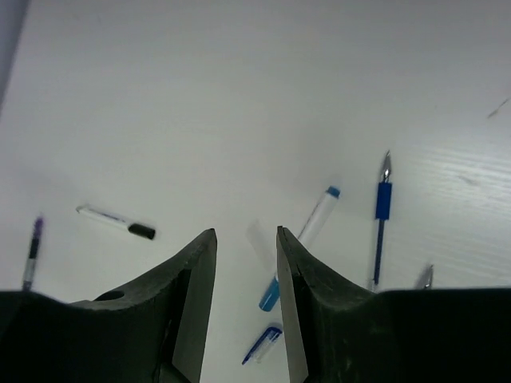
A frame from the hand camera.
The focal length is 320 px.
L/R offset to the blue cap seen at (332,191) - right 6.9 centimetres
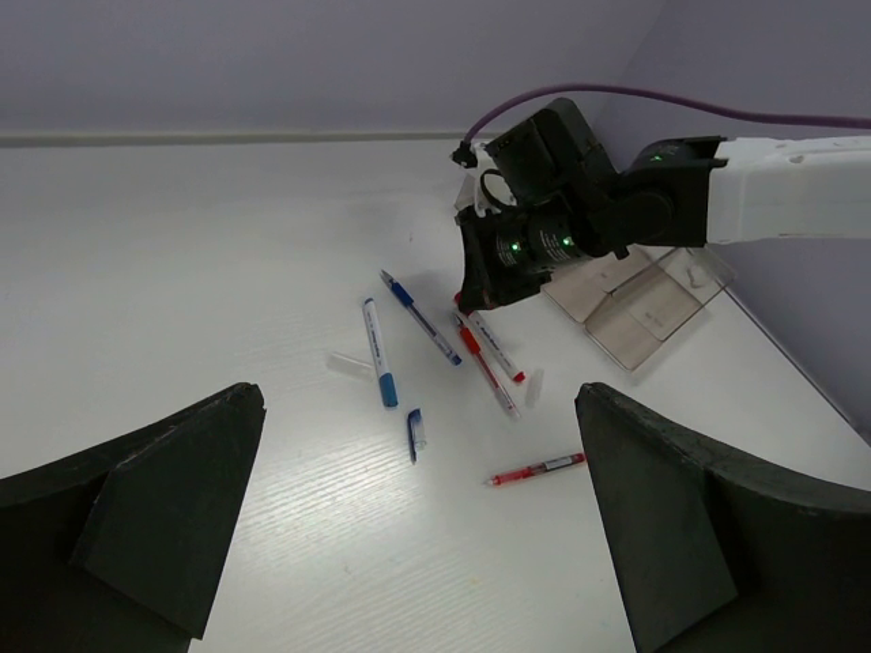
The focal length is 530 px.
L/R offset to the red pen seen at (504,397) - right 7.1 centimetres
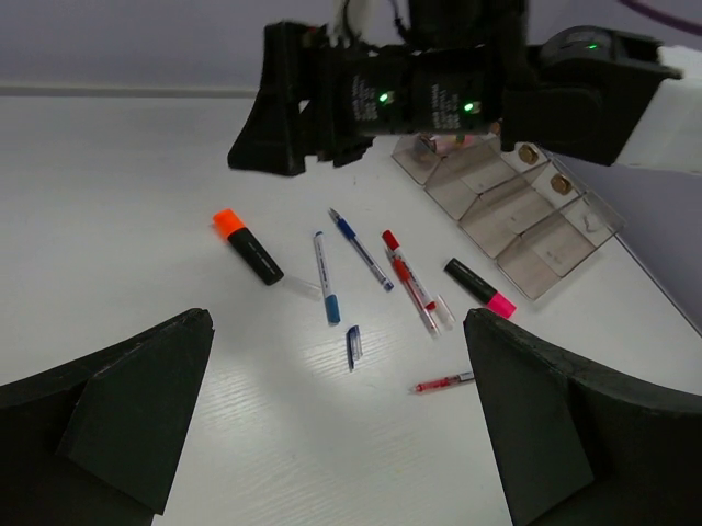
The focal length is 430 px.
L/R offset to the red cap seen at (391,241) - right 5.5 centimetres
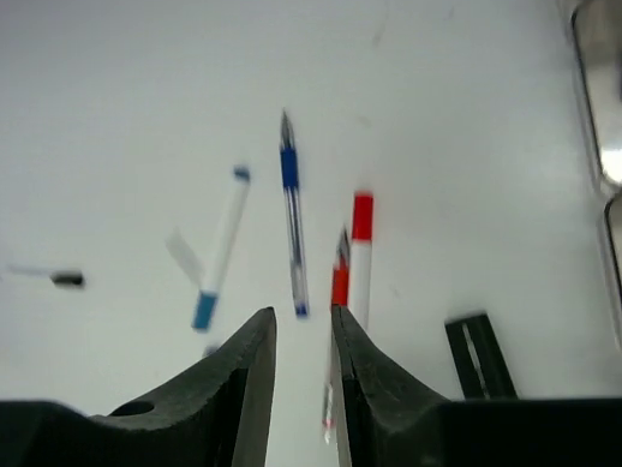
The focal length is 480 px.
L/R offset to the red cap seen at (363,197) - right 3.3 centimetres
